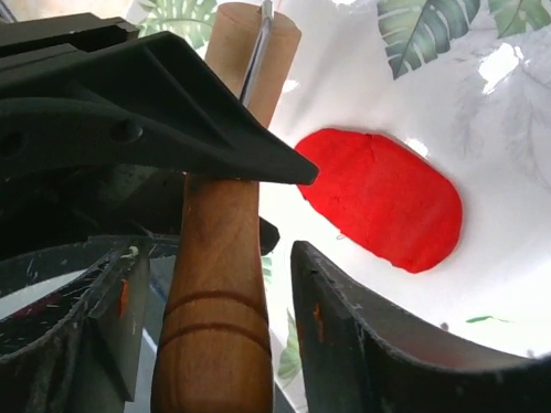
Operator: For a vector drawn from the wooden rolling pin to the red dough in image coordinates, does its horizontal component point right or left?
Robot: right
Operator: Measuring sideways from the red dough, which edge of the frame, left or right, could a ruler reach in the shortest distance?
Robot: right
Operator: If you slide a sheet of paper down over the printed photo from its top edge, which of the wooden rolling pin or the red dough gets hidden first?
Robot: the red dough
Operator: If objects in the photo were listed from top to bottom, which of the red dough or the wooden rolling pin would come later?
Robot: the wooden rolling pin
